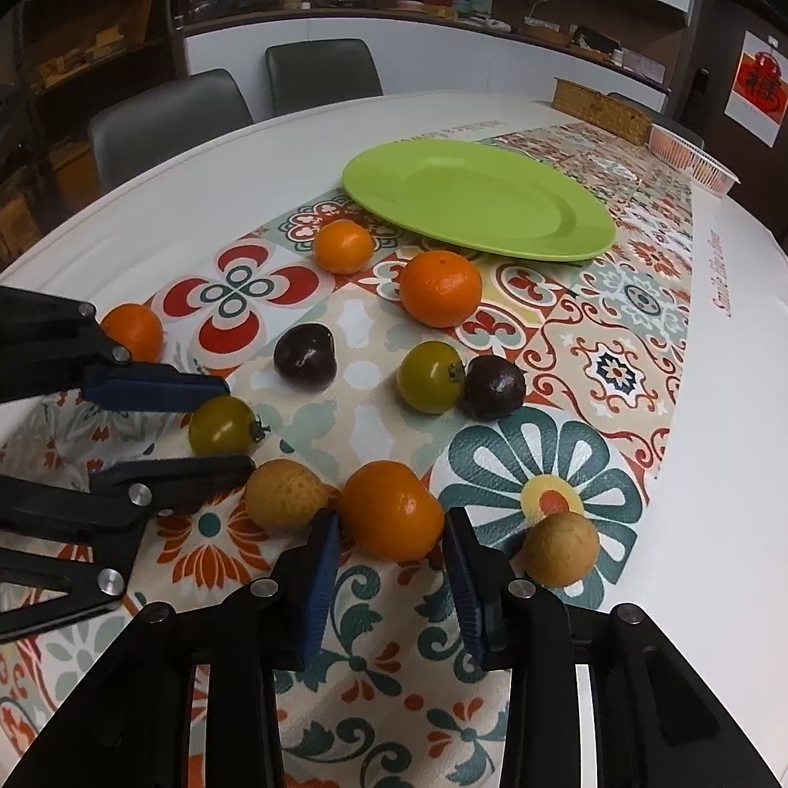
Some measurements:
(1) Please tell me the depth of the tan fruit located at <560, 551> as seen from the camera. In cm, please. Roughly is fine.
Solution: About 11cm
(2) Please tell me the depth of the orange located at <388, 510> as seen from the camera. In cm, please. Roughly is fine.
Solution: About 11cm
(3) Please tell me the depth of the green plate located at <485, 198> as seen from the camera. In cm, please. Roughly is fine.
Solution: About 26cm
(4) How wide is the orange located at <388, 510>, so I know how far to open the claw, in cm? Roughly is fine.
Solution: About 3cm
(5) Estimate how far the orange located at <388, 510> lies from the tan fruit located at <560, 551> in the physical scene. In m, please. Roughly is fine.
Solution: About 0.06m
